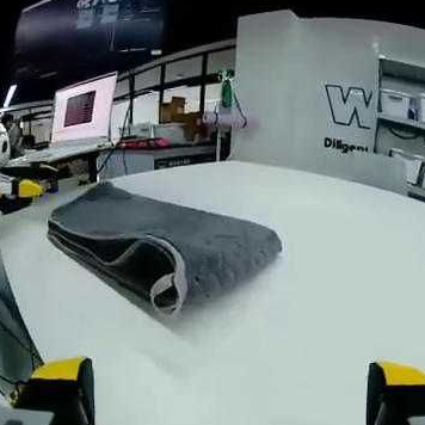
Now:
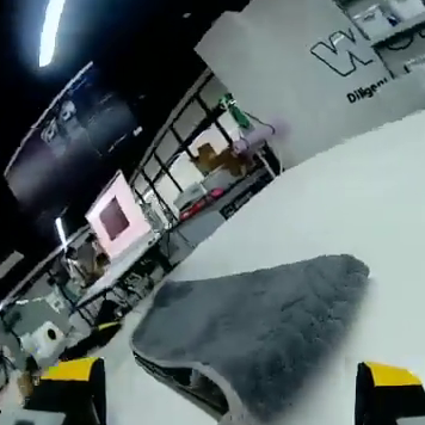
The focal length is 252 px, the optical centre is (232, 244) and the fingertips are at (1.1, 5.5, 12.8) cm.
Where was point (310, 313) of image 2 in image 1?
[241, 248]
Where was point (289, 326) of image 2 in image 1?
[226, 247]
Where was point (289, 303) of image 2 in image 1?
[224, 235]
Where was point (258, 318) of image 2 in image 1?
[196, 234]
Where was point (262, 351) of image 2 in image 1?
[206, 248]
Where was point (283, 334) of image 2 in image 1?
[222, 248]
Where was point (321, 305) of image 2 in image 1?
[249, 247]
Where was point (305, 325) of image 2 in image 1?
[236, 252]
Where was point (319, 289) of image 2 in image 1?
[250, 237]
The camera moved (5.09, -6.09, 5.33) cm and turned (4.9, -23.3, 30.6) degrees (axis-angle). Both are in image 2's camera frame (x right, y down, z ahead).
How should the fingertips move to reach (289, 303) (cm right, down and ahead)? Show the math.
Match in image 1: (224, 235)
Lens distortion: small
Without the rotation = (224, 235) rotated by (-4.9, 23.3, -30.6) degrees = (328, 233)
Shift in y = 233 - 303 = -70 px
Pixels from centre = 233 - 244 = -11 px
Depth = (focal length * move down - pixels from centre * move ahead) / shift = (252 * (-6.09) - (-11) * 5.33) / (-70) = (-1534.68 - (-58.63)) / (-70) = -1476.05 / (-70) = 21.1 cm
Right of the camera ≈ 5.0 cm
Down from the camera ≈ 5.2 cm
From the fingertips = (right, down, depth) - fingertips = (5.0, 5.2, 21.1) - (1.1, 5.5, 12.8) = (3.9, -0.3, 8.3) cm
Between the fingers? no
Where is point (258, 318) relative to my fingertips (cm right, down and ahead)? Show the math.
Match in image 1: (196, 234)
Lens distortion: small
Without the rotation = (196, 234) rotated by (-4.9, 23.3, -30.6) degrees = (301, 247)
Shift in y = 247 - 318 = -71 px
Pixels from centre = 247 - 244 = 3 px
Depth = (focal length * move down - pixels from centre * move ahead) / shift = (252 * (-6.09) - 3 * 5.33) / (-71) = (-1534.68 - 15.99) / (-71) = -1550.67 / (-71) = 21.8 cm
Right of the camera ≈ 2.3 cm
Down from the camera ≈ 6.6 cm
From the fingertips = (right, down, depth) - fingertips = (2.3, 6.6, 21.8) - (1.1, 5.5, 12.8) = (1.2, 1.1, 9.0) cm
Between the fingers? no
